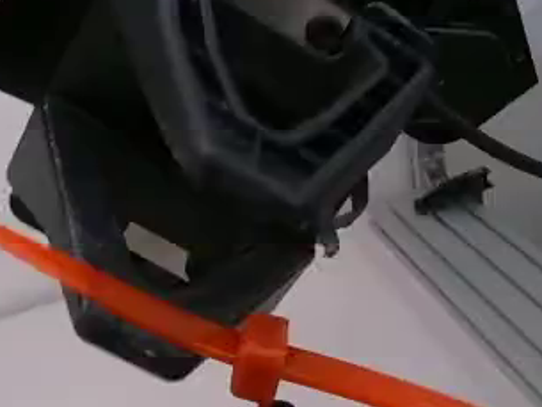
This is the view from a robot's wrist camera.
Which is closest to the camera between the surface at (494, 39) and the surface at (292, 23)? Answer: The surface at (292, 23).
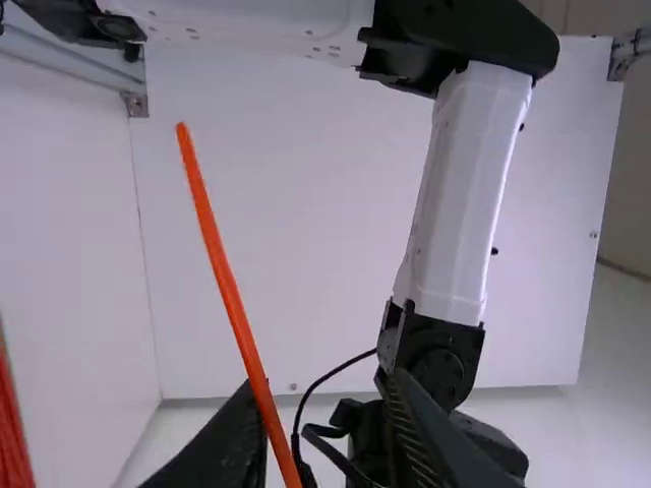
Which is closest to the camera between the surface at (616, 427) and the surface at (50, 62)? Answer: The surface at (50, 62).
